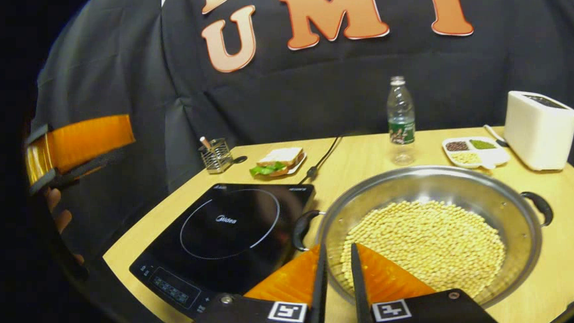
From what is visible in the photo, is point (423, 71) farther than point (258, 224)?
Yes

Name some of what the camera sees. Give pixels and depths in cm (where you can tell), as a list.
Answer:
- induction cooktop (221,238): 29.7 cm
- black cord (322,158)
- water bottle (400,115)
- divided dish (473,150): 35.3 cm
- wooden table (573,241)
- white toaster (539,129)

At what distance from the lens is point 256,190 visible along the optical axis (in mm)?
402

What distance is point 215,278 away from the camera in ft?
0.738

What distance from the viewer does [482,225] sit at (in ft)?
0.607

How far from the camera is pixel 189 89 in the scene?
94.0cm

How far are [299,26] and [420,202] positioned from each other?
0.719 meters

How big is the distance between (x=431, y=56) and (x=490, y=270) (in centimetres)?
70.7

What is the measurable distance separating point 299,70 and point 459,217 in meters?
0.700

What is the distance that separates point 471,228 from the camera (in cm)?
19.3

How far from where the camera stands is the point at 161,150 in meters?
0.881

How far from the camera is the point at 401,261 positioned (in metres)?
0.206

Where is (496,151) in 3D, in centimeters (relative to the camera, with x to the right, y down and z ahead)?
(47.8, -2.1, 31.1)

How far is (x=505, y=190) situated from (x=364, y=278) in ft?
0.814

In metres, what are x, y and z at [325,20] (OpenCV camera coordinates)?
(0.097, -0.544, 0.567)

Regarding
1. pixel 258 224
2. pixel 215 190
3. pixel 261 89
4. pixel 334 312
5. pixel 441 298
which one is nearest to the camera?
pixel 441 298

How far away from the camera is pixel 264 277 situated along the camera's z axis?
0.218m

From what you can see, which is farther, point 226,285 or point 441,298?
point 226,285
